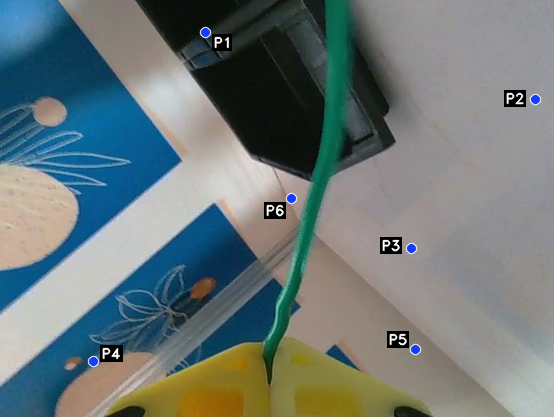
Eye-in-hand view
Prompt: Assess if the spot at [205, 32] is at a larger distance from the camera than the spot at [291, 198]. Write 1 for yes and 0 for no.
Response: 0

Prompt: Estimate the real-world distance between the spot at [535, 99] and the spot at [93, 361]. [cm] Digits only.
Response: 83.7

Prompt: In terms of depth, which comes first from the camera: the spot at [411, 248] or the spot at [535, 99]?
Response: spot at [535, 99]

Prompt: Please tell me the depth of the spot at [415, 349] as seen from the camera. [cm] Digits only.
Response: 77.9

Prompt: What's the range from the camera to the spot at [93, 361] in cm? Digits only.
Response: 78.0

